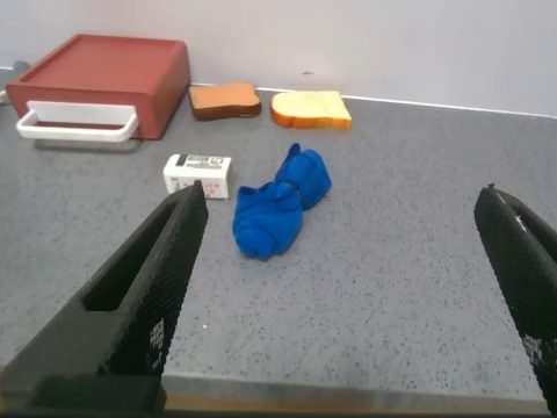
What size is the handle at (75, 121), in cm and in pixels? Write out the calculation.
Physical size ≈ 15.7 cm
Edge pixels: (21, 119), (137, 124)
Size in pixels = sqrt((137 - 21)^2 + (124 - 119)^2) = 116 px
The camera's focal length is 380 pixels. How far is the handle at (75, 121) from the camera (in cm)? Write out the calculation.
Distance from the camera = focal length * physical size / size in pixels = 380 * 15.7 / 116 = 51.4 cm
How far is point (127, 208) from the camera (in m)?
0.465
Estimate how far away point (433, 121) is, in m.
0.692
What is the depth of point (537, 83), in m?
0.705
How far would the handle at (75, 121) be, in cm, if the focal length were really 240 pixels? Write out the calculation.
Distance from the camera = focal length * physical size / size in pixels = 240 * 15.7 / 116 = 32.5 cm
